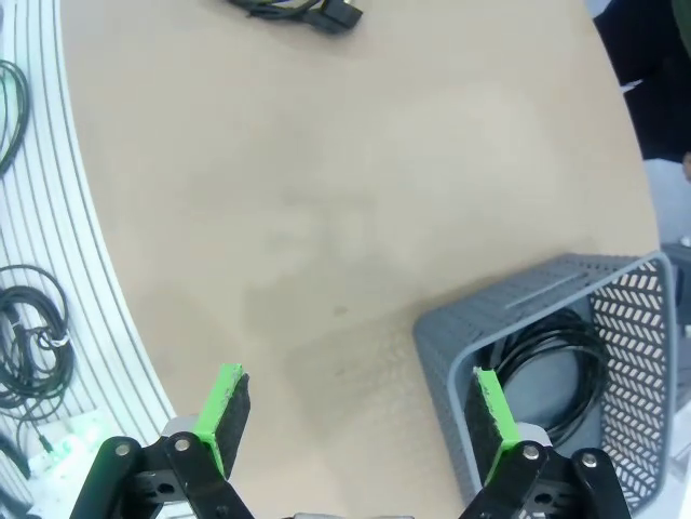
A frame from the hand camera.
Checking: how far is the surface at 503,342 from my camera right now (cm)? 33.9 cm
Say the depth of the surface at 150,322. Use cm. 33.2 cm
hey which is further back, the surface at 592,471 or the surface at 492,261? the surface at 492,261
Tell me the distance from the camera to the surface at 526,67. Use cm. 34.5 cm
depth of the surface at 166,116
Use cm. 31.4 cm
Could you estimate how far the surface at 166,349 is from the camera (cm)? 33.6 cm
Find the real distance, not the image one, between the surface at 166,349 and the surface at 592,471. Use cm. 35.1 cm
